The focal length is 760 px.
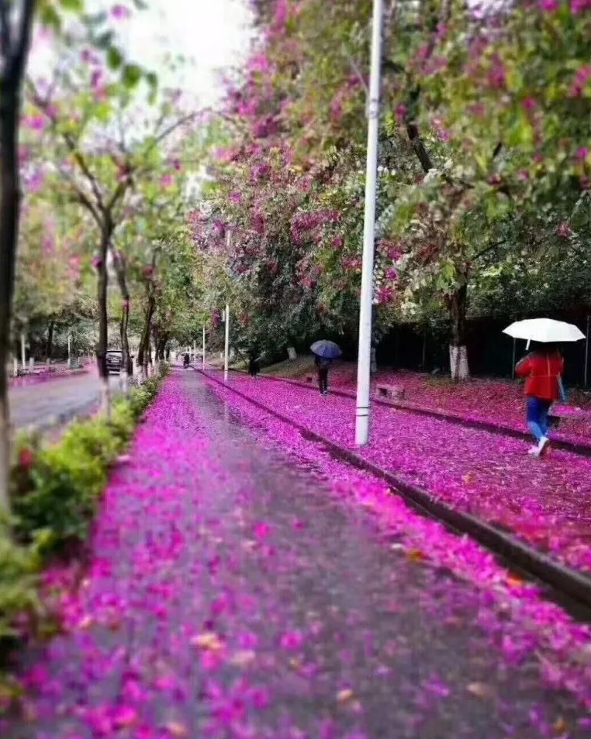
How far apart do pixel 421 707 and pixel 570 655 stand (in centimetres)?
119

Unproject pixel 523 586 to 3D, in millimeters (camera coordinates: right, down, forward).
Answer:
(1592, 1516, 5277)

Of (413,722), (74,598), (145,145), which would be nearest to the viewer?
(413,722)

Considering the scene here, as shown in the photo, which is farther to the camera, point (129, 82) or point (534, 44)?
point (534, 44)

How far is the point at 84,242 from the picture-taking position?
353 inches

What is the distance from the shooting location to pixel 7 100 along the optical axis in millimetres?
4126

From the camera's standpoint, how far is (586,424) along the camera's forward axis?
48.5 ft

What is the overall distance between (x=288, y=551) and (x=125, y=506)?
1483 mm

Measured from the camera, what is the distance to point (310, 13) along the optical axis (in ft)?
23.6

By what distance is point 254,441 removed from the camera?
43.3 ft

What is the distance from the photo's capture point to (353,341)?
3882 cm

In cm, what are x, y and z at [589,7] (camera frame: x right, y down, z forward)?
(217, -268, 560)

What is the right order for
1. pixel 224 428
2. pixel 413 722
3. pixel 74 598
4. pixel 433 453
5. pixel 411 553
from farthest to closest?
pixel 224 428
pixel 433 453
pixel 411 553
pixel 74 598
pixel 413 722

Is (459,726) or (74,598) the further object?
(74,598)

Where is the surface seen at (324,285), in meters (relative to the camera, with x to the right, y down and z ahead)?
(0.93, -2.70, 24.23)

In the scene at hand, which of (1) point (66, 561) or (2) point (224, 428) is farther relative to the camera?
(2) point (224, 428)

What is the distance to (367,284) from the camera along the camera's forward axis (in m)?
11.7

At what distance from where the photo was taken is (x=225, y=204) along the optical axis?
2494 centimetres

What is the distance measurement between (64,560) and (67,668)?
142 centimetres

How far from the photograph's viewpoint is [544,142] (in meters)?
6.58

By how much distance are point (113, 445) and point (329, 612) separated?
4.41 meters

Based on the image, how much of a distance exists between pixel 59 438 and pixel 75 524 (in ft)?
6.08

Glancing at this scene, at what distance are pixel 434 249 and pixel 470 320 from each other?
1042 cm
